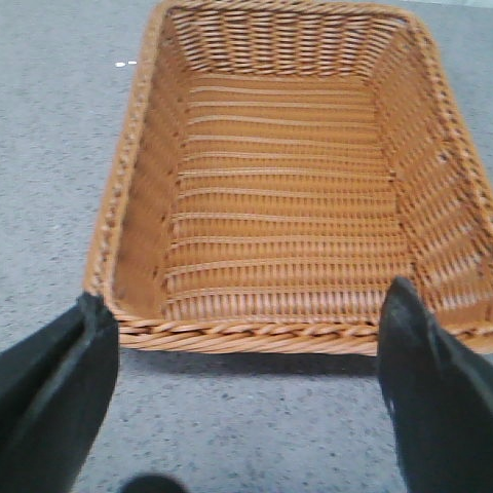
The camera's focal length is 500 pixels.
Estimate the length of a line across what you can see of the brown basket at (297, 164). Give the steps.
Physical span ≈ 24.0 cm
Edges: (111, 174), (486, 179)
Span in the image = √((486 − 111)² + (179 − 174)²) = 375 px
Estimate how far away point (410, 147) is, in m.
0.394
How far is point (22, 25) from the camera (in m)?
0.529
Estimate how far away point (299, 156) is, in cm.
41.1
